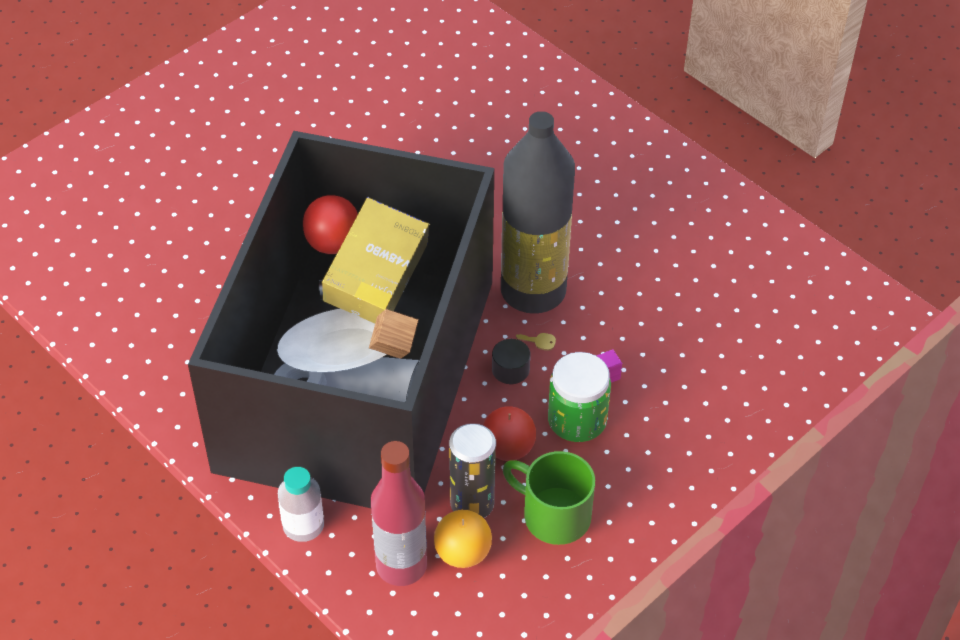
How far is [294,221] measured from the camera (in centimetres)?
217.4

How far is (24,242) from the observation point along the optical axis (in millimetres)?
2296

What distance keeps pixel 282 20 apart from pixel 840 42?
121.1 centimetres

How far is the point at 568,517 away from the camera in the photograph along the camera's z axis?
195.9cm

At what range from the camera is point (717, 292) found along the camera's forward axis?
224.8cm

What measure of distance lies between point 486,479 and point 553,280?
1.101ft

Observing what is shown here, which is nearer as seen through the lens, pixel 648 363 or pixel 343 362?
pixel 343 362

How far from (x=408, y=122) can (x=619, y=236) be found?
1.200 ft

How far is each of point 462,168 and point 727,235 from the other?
431 mm

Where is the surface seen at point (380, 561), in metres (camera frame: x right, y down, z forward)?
(-0.114, 0.277, 1.944)

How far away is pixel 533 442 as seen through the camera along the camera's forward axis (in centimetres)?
205.5

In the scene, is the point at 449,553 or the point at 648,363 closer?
the point at 449,553

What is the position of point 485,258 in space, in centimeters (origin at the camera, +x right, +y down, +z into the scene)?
(0.7, -7.8, 215.5)

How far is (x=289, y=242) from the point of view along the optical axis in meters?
2.17

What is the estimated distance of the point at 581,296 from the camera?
88.28 inches

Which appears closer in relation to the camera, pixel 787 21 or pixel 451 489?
pixel 451 489

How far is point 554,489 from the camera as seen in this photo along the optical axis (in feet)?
6.72
